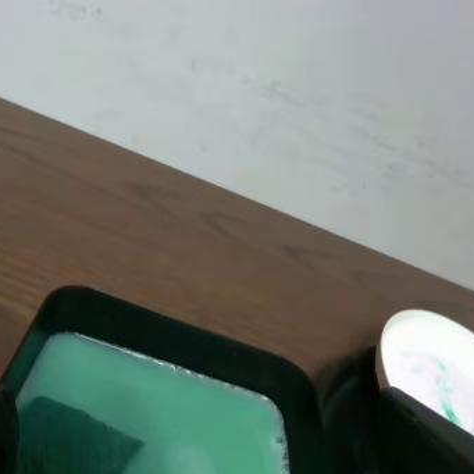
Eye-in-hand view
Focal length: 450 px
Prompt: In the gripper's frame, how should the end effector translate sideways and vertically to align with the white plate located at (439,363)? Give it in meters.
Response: Right 0.230 meters; down 0.207 meters.

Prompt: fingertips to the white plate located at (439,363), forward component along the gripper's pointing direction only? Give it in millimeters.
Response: Approximately 261 millimeters.

